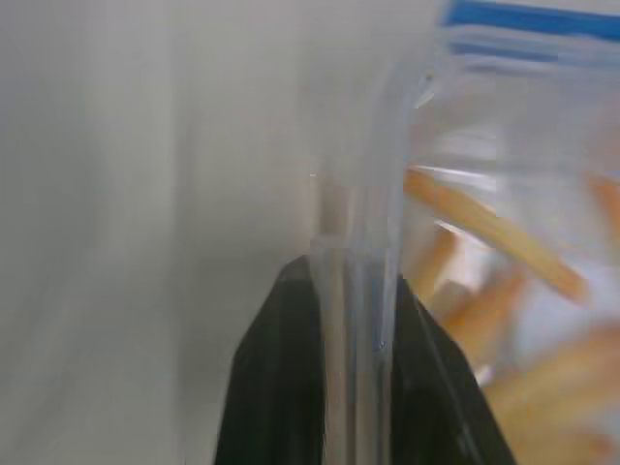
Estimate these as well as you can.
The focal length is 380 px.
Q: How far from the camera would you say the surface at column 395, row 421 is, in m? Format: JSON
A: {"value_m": 0.068}
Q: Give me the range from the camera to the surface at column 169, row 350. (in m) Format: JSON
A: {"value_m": 0.096}
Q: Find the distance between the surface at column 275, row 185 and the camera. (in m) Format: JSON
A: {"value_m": 0.108}
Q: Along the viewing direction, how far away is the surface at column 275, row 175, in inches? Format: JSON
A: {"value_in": 4.3}
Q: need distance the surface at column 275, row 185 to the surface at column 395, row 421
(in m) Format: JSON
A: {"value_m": 0.067}
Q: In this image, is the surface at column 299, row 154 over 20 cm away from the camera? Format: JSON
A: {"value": false}
